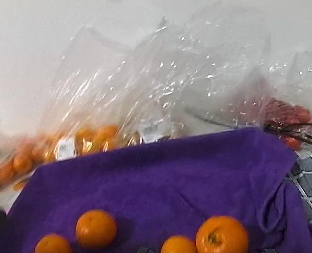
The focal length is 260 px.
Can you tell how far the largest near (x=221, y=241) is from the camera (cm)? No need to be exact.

17cm

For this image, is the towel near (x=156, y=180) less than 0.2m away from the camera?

no

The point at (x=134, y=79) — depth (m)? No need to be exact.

0.41m

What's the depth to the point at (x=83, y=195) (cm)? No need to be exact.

33cm

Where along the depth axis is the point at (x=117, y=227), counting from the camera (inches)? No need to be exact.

10in

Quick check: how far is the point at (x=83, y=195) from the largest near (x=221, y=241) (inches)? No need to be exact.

9in

